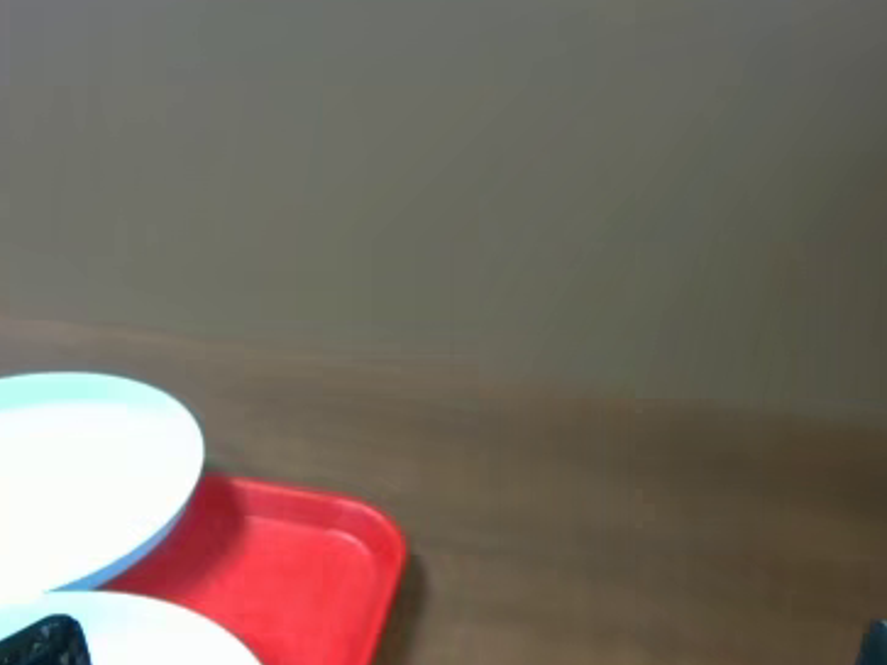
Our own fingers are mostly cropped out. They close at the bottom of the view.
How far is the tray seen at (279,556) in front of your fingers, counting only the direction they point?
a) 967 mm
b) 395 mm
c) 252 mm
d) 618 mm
c
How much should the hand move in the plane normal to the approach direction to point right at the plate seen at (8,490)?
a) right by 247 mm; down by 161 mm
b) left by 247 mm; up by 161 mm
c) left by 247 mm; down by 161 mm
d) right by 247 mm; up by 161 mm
c
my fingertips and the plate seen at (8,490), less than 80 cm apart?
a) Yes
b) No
a
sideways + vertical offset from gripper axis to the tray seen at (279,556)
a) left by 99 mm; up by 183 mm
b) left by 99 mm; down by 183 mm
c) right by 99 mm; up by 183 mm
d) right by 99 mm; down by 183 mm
b
